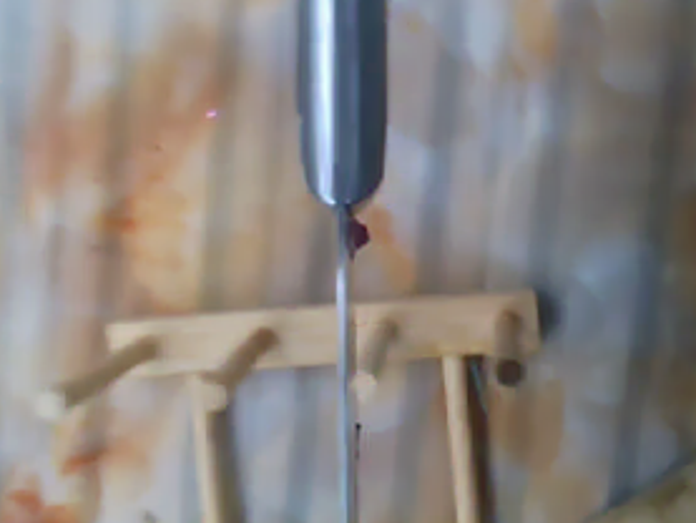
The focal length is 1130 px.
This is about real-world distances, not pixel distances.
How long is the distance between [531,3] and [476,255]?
9.2 cm

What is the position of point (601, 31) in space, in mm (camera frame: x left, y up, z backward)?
(-90, 81, -399)

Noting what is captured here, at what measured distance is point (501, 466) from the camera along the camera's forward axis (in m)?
0.423

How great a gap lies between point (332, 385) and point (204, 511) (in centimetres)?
6.9

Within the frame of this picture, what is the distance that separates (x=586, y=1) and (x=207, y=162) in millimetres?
148

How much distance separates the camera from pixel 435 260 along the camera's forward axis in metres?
0.416

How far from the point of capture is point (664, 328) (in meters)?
0.411

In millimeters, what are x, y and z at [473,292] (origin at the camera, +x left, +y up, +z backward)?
(-46, -12, -416)

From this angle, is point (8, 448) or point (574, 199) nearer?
point (574, 199)

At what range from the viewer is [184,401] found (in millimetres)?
432

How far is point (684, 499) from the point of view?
1.312 ft

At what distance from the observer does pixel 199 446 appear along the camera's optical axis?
0.432 m

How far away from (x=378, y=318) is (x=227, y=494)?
91 mm

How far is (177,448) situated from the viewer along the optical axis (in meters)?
0.435

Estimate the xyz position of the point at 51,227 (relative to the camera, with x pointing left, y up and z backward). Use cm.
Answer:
(11.1, 1.3, -42.8)

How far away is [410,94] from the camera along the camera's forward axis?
16.07 inches

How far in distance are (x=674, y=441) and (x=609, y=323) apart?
5.0 centimetres

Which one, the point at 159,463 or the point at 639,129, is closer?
the point at 639,129

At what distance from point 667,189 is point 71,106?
0.219m

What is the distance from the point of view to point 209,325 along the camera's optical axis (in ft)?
1.388
